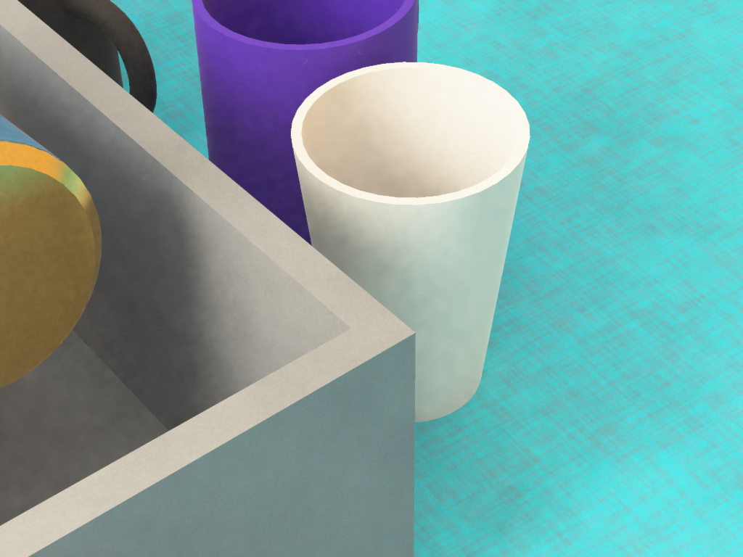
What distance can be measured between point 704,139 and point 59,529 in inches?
14.30

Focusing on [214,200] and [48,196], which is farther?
[214,200]

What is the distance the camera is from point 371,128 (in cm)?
46.6

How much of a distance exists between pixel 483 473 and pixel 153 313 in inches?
4.43

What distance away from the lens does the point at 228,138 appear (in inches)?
19.31

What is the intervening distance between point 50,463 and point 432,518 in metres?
0.12

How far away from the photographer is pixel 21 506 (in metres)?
0.45

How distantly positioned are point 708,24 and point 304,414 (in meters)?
0.39

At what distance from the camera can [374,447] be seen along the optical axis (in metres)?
0.35

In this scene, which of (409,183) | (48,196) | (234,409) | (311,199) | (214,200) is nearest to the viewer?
(234,409)

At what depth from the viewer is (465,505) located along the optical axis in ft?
1.50

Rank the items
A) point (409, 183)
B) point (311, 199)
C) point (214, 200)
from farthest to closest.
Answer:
point (409, 183), point (311, 199), point (214, 200)

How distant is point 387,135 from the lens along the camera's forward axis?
47.0 cm

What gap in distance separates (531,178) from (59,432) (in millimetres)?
205

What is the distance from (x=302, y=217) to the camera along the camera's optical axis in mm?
499

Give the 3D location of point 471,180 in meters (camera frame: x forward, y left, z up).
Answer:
(0.471, -0.031, 0.030)

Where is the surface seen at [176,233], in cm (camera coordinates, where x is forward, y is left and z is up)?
(39.9, 5.1, 1.2)

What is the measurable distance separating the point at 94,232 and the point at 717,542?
0.21m

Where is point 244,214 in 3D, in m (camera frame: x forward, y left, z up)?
(0.371, 0.031, 0.016)

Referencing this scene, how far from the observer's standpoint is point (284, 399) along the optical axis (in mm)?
325

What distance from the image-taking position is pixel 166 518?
31.7 cm

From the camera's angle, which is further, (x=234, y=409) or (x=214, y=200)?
(x=214, y=200)
